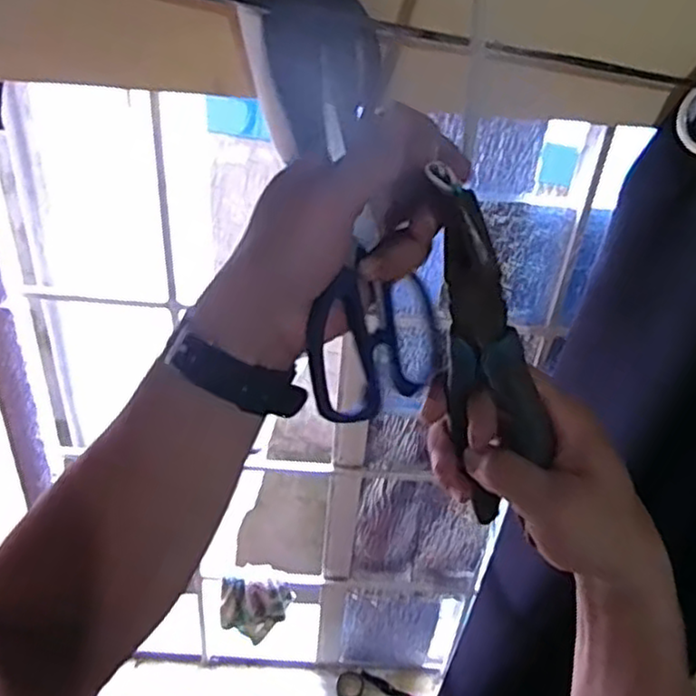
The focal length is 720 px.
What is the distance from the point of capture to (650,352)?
58.5 cm

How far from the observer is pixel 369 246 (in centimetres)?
36.3

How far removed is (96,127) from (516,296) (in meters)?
0.52

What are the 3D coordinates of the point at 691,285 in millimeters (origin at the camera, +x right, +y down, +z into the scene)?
(263, -48, 551)

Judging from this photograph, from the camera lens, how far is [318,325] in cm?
35.6

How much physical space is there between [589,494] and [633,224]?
0.30 m

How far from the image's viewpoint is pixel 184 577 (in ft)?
1.37

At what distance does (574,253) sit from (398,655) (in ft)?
2.52

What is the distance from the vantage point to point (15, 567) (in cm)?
39.2

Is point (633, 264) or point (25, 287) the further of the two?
point (25, 287)

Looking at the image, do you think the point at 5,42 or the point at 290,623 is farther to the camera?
the point at 290,623

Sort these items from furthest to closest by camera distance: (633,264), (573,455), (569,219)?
1. (569,219)
2. (633,264)
3. (573,455)

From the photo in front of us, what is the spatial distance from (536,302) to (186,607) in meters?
0.80

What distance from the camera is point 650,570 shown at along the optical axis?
36.8 cm

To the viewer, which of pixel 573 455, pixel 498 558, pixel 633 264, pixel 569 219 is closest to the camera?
pixel 573 455

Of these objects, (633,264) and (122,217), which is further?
(122,217)

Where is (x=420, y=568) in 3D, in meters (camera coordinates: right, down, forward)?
(0.104, 0.318, 1.039)

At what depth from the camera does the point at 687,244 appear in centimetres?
54.2

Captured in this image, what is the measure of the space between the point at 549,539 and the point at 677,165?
32.0 cm

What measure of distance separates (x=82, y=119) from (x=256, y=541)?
74.38 inches

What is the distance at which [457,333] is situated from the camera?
14.36 inches

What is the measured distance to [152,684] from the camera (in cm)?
113.4

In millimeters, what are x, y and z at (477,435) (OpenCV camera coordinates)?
(67, 45, 374)
